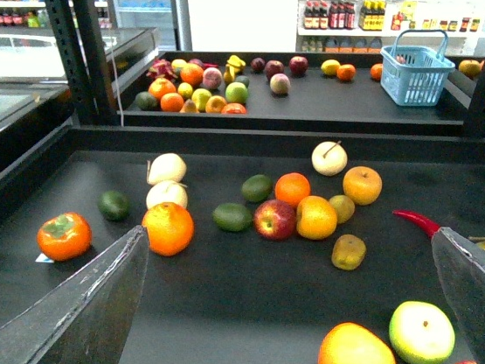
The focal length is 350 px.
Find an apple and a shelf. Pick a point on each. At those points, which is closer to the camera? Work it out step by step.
Apple: pixel (275, 220), depth: about 67.5 cm
Shelf: pixel (241, 298), depth: about 58.4 cm
Compare the depths: 58.4 < 67.5
Answer: shelf
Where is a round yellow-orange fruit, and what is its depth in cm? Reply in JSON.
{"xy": [316, 218], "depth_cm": 67.6}
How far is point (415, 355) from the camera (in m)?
0.461
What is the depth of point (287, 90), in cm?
150.7
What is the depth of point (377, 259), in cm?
65.8
